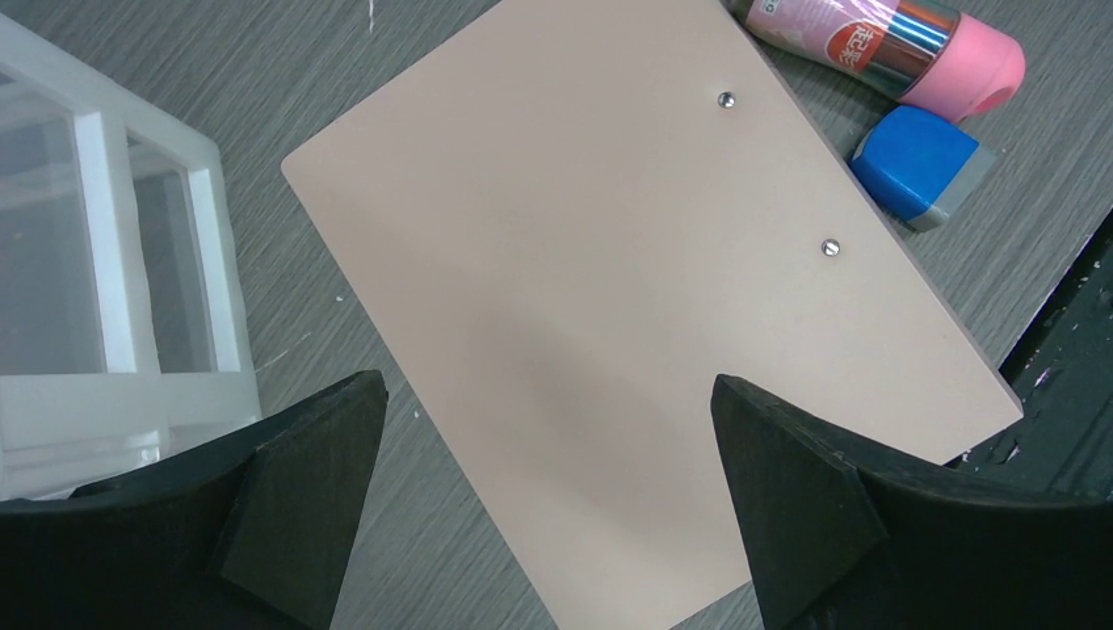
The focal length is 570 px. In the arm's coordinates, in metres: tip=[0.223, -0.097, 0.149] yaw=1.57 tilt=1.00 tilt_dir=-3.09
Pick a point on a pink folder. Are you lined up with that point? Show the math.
Pink folder: pixel (578, 219)
Where the gripper would land if lowered vertically: (573, 388)
Error right in the image ≈ 0.004 m
Error up in the image ≈ 0.085 m
Image right, in the arm's axes = (cos(yaw), sin(yaw)) = (cos(1.57), sin(1.57)) = (0.001, 1.000)
Image up, in the arm's axes = (-sin(yaw), cos(yaw)) = (-1.000, 0.001)
Move = error right · image right + error up · image up = 0.004 · (0.001, 1.000) + 0.085 · (-1.000, 0.001) = (-0.085, 0.004) m
Goal = tip + move = (0.223, -0.097) + (-0.085, 0.004) = (0.138, -0.093) m
Length of the move = √((-0.085)² + 0.004²) = 0.085 m
Lined up (within 0.02 m)? 0.085 ≥ 0.02, so no
